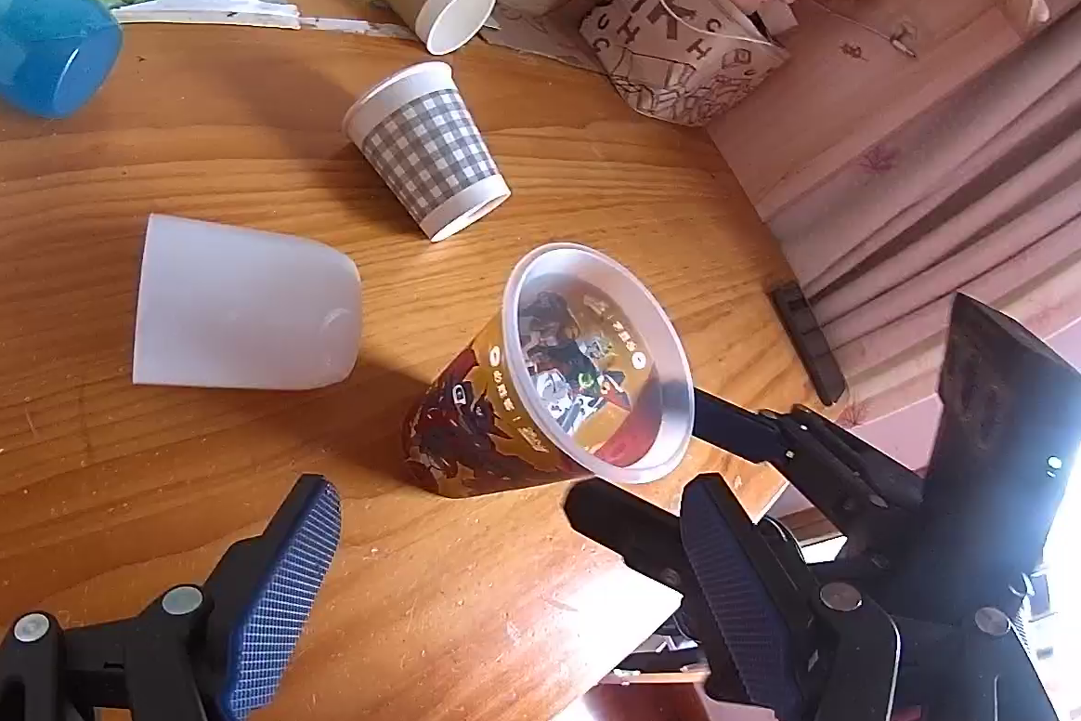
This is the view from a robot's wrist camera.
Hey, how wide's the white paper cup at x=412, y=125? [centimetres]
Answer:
5.9
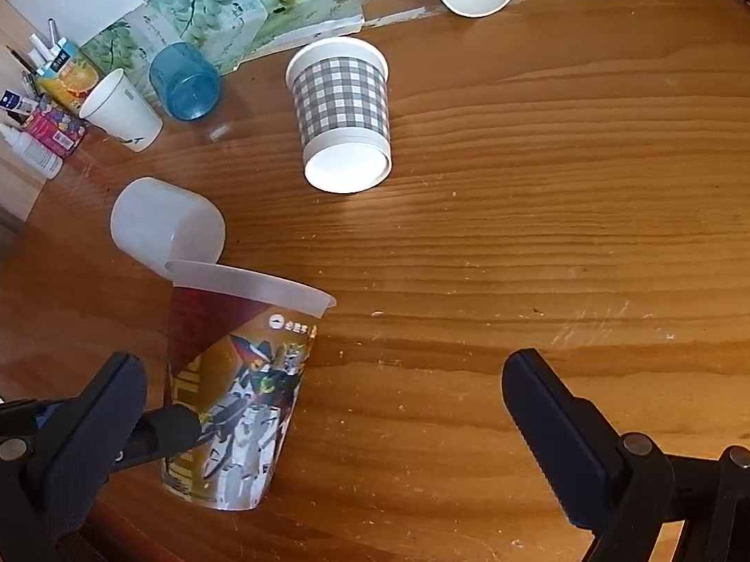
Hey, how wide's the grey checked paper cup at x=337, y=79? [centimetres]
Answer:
5.5
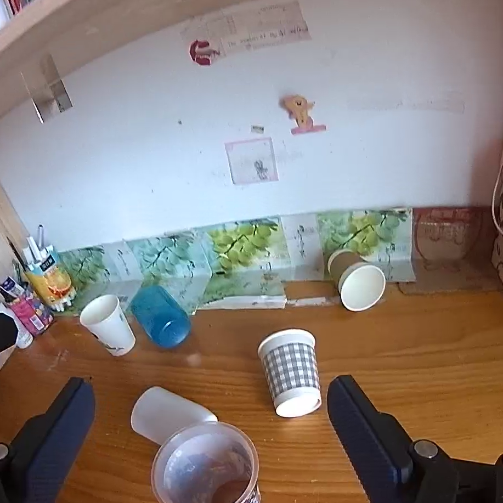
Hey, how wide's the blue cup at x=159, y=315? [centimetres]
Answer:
6.7
